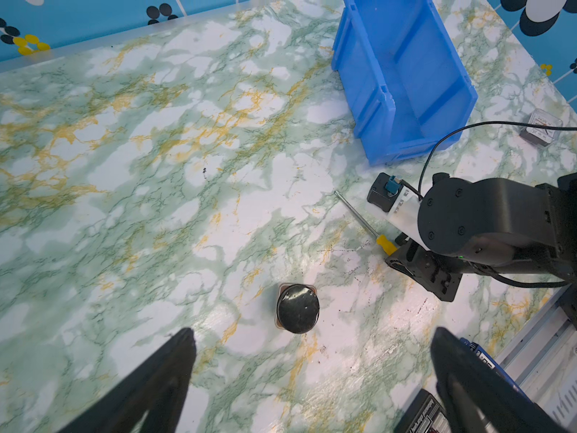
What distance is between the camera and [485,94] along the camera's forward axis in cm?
48.9

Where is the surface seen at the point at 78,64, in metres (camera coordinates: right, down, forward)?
(-0.325, -0.222, 0.391)

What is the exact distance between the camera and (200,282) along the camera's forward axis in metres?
0.344

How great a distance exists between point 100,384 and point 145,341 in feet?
0.189

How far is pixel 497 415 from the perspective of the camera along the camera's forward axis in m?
0.060

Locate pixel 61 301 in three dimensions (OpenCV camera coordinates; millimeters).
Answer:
(-274, 96, 320)

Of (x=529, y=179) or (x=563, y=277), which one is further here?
(x=529, y=179)

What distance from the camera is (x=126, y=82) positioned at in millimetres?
394

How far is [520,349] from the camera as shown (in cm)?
37.0

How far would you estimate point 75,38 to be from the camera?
1.364ft

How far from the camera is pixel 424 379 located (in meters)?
0.350

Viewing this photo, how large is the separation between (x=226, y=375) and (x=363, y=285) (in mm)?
218

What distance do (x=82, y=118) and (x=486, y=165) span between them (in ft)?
2.284

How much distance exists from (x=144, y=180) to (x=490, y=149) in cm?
62.6

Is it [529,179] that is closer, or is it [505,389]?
[505,389]

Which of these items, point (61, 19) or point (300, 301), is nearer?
point (300, 301)

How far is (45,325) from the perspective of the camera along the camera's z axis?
31.3 cm
